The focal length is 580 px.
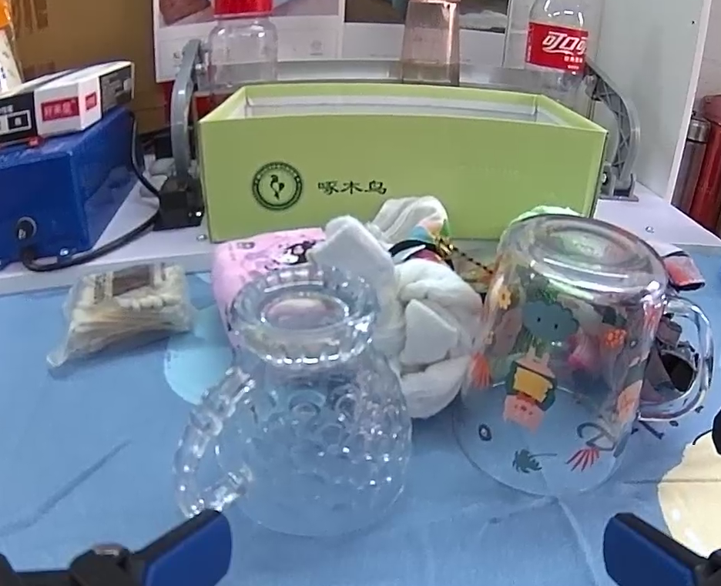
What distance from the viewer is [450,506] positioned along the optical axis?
0.712ft

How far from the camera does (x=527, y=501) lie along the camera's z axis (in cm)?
21.7

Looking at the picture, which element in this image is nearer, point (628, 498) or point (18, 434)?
point (628, 498)

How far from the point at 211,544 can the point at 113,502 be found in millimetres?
125

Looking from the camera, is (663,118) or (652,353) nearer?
(652,353)

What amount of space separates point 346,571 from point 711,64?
817 mm

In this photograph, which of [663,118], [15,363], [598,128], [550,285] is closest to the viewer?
[550,285]

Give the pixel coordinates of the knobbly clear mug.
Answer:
(302, 420)

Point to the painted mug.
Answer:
(568, 366)

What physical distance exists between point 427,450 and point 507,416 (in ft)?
0.145

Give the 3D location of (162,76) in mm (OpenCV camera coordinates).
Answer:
(-220, -242, 575)

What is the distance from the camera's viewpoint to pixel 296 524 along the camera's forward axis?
20.1cm

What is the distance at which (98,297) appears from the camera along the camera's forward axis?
0.317 metres

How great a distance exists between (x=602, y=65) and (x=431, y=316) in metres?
0.564

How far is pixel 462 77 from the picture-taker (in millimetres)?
572

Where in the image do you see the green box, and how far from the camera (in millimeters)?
(402, 170), 379 millimeters

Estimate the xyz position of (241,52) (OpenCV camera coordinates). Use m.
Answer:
(-0.112, -0.223, 0.490)

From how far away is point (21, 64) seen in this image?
51.7 cm

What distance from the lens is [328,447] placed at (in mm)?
195

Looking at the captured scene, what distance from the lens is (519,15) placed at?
61.6 cm
